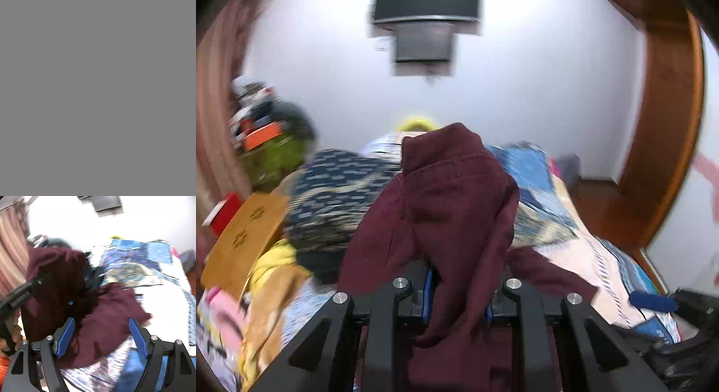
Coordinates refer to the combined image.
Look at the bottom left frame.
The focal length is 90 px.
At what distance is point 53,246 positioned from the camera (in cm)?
132.6

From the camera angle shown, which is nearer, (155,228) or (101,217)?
(155,228)

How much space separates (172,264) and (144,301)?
470 millimetres

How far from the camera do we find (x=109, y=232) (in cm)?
120.8

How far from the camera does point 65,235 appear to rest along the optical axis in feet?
4.65

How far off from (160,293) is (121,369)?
239 mm

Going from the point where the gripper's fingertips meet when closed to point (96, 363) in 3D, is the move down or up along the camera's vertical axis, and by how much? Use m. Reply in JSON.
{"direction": "down", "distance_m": 0.113}

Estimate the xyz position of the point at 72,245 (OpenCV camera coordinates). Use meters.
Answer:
(-0.491, -0.924, 1.566)

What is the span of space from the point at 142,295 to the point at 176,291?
0.12 meters

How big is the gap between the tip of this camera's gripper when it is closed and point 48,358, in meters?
0.09

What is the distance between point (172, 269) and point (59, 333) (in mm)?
644

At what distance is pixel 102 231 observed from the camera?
4.035 feet

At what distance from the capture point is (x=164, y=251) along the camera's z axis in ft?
1.63

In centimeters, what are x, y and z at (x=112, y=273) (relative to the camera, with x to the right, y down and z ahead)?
(6.4, -9.4, 40.9)

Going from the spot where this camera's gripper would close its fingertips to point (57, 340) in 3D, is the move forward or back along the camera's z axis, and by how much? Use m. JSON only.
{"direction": "back", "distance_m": 0.062}

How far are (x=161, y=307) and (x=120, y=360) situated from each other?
0.18 meters

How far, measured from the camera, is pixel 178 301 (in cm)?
20.0

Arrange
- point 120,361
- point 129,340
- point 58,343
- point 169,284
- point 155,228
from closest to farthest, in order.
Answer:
1. point 58,343
2. point 120,361
3. point 129,340
4. point 169,284
5. point 155,228

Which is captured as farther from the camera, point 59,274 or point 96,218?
point 96,218

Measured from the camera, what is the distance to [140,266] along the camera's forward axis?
0.38 m

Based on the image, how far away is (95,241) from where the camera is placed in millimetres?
1402

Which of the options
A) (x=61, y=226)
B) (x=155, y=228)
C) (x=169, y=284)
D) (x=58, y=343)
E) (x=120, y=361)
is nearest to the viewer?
(x=58, y=343)

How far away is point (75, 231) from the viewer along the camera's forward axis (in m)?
1.32

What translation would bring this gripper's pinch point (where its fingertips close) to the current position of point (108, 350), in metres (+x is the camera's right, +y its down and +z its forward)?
(0.017, 0.080, 0.041)

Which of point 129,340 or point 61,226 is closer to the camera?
point 129,340

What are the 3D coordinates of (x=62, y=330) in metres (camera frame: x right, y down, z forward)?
(-0.035, 0.036, 0.083)

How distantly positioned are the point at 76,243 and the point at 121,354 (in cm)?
178.1
